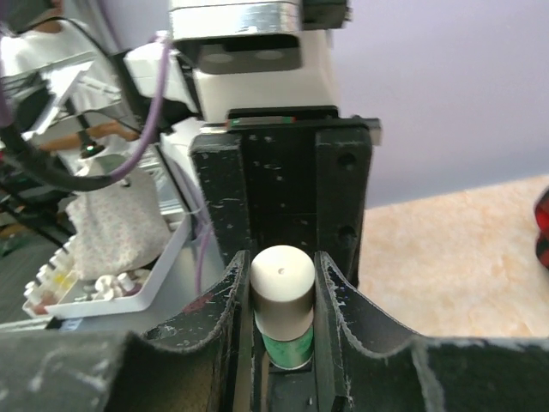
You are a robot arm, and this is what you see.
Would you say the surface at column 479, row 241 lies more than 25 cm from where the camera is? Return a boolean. true
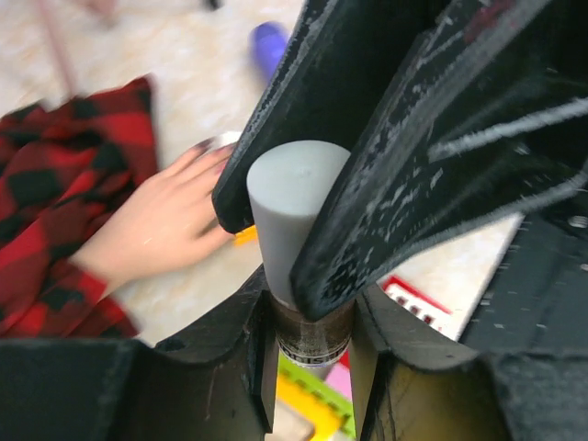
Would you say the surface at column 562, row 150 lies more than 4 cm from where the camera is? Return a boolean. true
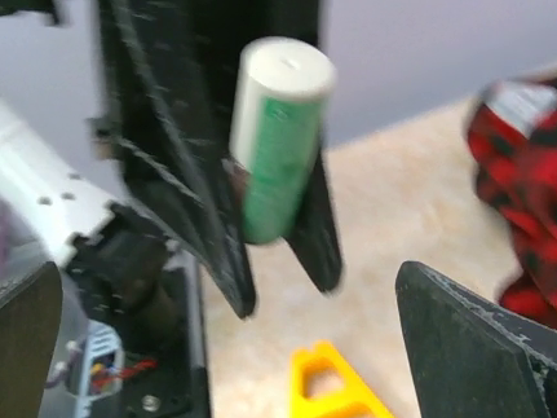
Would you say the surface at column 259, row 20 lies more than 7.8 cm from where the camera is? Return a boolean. true
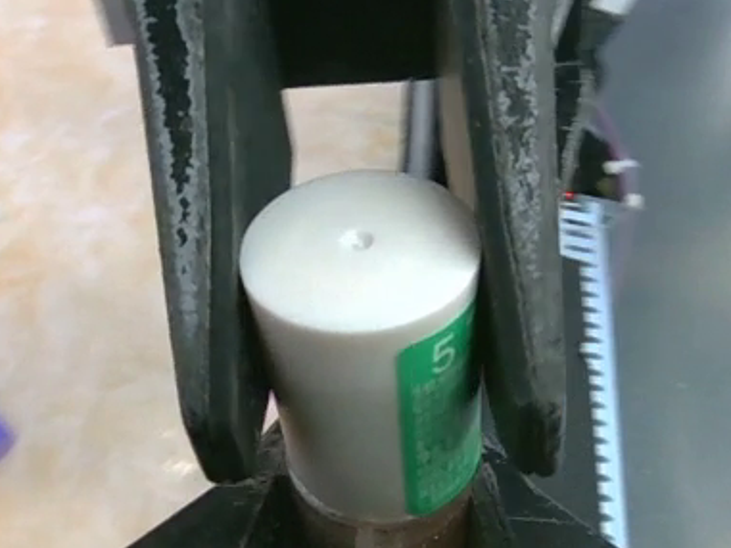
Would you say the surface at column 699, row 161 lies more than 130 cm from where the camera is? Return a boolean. false
